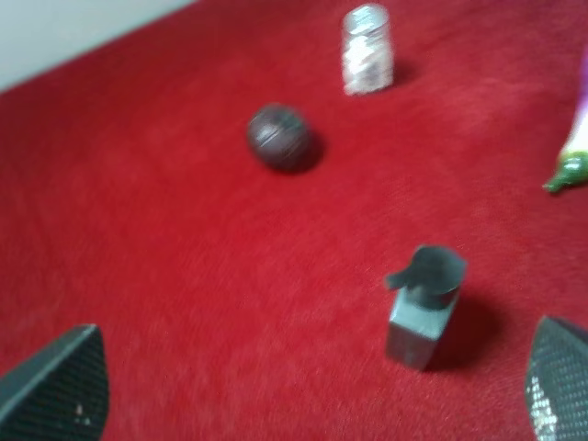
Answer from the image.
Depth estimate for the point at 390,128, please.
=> 542 mm
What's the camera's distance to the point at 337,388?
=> 438 mm
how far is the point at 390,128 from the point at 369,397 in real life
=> 254 mm
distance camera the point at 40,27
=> 586 mm
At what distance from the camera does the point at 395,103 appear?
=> 555 mm
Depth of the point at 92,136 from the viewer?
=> 570 mm
